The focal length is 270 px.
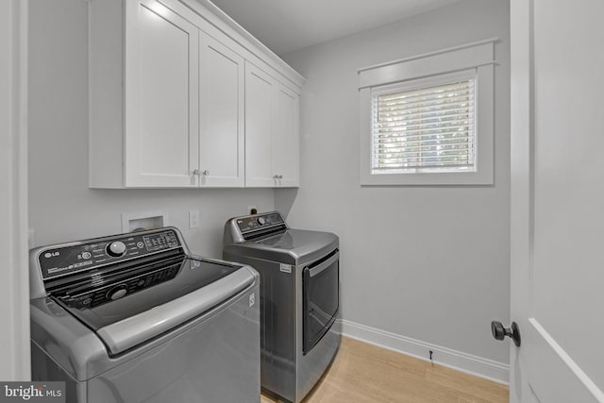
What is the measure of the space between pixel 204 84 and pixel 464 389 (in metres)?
2.50

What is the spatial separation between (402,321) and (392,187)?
1076mm

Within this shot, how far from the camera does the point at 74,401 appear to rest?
0.67 m

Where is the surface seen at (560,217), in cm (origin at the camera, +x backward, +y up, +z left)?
(-58, -3, -56)

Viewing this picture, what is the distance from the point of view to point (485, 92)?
5.97ft

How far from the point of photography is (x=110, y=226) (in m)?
1.37

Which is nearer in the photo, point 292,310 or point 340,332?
point 292,310

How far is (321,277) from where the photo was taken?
1.82 metres

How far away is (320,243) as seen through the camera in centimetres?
188

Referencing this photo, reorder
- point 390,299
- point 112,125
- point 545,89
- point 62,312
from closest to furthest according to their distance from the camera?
point 545,89, point 62,312, point 112,125, point 390,299

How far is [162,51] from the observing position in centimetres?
128

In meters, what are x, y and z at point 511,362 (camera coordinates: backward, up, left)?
(-0.86, -0.51, -0.67)

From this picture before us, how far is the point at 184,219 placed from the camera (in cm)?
176

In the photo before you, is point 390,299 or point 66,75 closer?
point 66,75

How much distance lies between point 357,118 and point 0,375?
90.3 inches

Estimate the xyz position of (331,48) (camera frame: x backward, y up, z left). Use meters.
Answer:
(-2.37, 1.34, -0.26)

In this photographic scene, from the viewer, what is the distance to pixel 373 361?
2.05 meters

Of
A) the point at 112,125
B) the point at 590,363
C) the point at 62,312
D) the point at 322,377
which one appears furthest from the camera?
the point at 322,377

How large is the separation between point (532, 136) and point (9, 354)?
3.72 ft

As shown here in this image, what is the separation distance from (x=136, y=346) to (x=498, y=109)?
2291 millimetres

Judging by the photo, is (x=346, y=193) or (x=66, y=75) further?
(x=346, y=193)

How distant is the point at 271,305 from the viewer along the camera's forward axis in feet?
5.43

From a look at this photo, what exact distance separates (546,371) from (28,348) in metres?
1.01
